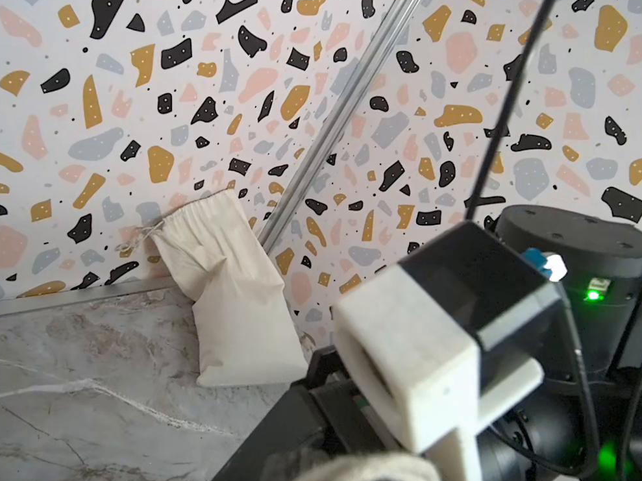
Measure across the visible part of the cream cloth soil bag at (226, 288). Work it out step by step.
Actual size ≈ 27.4 cm
Opposite edges: (198, 201), (257, 384)
Size in the image = √((257 - 198)² + (384 - 201)²) = 192 px
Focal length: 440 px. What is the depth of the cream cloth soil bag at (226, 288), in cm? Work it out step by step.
Distance from the camera = focal length × actual size / size in the image = 440 × 27.4 / 192 = 62.8 cm
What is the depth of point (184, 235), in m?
0.663
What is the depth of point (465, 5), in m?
0.736
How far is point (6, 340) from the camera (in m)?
0.473
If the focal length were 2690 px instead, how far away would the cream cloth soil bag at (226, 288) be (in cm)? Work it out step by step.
Distance from the camera = focal length × actual size / size in the image = 2690 × 27.4 / 192 = 383.9 cm
